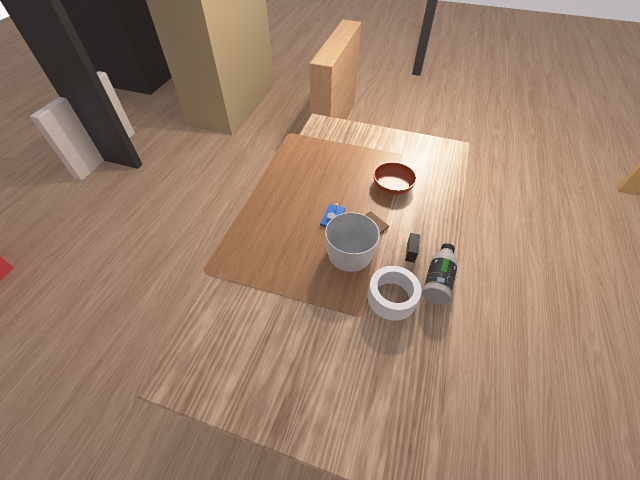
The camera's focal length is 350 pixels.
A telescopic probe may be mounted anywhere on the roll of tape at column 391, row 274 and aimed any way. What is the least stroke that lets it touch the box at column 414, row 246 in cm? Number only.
5.7
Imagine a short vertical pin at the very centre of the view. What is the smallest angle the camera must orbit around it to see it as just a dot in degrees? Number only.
39
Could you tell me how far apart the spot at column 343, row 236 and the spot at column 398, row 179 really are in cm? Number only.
27.0
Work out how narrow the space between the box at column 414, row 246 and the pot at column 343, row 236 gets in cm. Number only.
7.3
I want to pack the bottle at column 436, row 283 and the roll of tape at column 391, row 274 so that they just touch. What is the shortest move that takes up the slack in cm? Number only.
0.8
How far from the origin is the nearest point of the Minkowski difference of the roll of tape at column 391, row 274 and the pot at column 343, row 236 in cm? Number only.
3.6
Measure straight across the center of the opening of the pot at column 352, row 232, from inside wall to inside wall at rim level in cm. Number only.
11.7
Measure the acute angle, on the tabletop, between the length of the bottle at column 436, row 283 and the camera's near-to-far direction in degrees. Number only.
23
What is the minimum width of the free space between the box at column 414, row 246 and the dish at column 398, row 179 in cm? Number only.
15.0
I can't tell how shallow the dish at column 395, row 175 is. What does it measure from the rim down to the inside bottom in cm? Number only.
2.9
